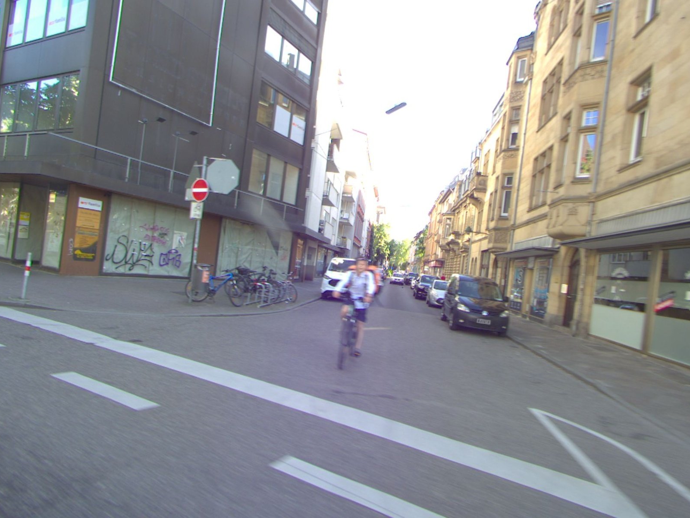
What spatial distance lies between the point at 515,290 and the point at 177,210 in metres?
17.1

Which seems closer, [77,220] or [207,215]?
[77,220]

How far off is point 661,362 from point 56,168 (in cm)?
1774

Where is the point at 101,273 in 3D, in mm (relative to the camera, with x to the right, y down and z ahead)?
(-8065, 479, 14427)

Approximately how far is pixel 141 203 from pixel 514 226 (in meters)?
18.3

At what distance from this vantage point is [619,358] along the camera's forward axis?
1051 centimetres

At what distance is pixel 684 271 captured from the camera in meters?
10.1

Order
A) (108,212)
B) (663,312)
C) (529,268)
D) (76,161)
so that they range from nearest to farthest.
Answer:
(663,312), (76,161), (108,212), (529,268)

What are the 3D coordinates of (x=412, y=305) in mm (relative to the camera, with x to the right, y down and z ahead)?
(3790, 2520, 23660)

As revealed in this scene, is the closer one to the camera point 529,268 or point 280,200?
point 529,268

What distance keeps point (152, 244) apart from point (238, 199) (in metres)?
4.49

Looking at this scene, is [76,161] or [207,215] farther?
[207,215]

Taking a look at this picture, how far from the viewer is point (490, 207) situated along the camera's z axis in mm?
30675

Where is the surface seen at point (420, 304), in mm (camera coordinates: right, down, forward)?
(4594, 2653, 25590)

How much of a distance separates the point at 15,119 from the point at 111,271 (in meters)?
6.60

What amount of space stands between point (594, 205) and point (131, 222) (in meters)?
15.8

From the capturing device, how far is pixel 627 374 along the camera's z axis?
28.1 feet

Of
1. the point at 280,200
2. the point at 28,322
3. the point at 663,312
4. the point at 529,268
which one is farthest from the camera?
the point at 280,200

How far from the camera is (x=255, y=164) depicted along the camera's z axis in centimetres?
2418

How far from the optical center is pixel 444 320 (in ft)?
52.0

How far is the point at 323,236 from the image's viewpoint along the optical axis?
104 feet

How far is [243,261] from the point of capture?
20.0 meters

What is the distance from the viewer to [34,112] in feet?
50.0
